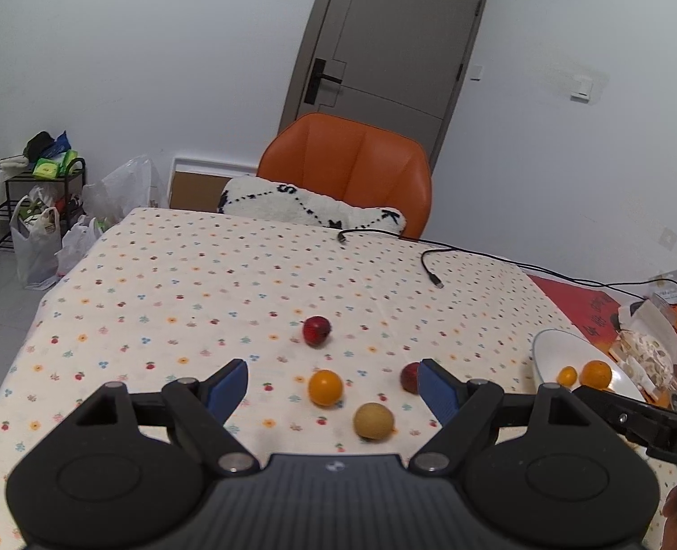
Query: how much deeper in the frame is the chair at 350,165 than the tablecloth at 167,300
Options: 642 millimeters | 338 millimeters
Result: 642 millimeters
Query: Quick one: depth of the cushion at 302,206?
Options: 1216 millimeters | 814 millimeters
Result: 814 millimeters
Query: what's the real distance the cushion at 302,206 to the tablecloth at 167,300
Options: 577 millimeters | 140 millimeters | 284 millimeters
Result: 577 millimeters
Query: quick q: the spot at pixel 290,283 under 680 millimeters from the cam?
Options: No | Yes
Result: Yes
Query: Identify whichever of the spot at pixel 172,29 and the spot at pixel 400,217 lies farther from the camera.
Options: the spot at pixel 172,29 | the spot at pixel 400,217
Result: the spot at pixel 172,29
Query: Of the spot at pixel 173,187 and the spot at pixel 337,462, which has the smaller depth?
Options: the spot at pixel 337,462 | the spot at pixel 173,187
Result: the spot at pixel 337,462
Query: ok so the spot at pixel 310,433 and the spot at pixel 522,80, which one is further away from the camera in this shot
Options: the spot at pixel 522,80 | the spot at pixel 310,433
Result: the spot at pixel 522,80
